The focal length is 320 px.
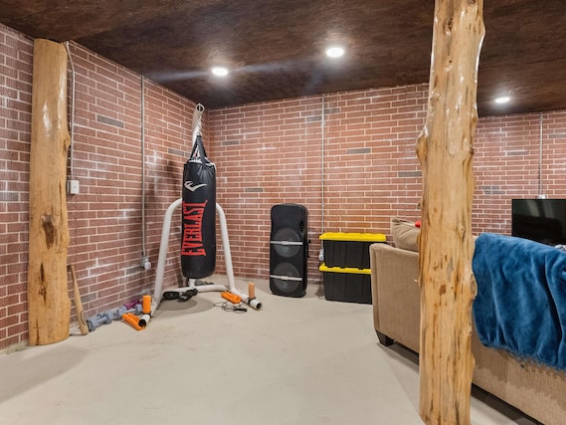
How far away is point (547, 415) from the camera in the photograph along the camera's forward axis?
1.37m

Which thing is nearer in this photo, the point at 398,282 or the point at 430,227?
the point at 430,227

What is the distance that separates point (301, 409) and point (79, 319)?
79.2 inches

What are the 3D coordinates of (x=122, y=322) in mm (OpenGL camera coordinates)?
(-1427, -987, -2938)

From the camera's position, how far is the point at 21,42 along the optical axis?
2433 mm

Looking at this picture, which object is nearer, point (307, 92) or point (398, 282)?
point (398, 282)

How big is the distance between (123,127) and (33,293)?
1717 millimetres

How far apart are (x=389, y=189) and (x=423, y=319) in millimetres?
2470

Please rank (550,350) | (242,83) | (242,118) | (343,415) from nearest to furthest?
(550,350) → (343,415) → (242,83) → (242,118)

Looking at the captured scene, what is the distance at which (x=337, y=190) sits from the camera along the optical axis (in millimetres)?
4034

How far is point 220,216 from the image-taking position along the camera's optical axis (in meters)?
3.58

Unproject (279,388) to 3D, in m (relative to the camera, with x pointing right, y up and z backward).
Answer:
(-0.02, -1.00, -1.83)

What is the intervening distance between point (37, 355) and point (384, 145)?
3745mm

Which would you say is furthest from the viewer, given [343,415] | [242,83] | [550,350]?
[242,83]

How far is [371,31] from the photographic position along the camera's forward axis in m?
2.53

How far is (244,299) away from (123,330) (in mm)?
1140

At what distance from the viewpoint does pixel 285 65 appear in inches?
126

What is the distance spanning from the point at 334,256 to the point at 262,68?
2136 mm

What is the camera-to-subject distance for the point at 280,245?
376 centimetres

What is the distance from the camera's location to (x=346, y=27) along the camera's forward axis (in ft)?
8.10

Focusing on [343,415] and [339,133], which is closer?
[343,415]

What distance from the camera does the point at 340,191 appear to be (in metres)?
4.02

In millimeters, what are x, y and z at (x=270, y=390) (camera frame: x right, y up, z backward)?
(-70, -1002, -1817)
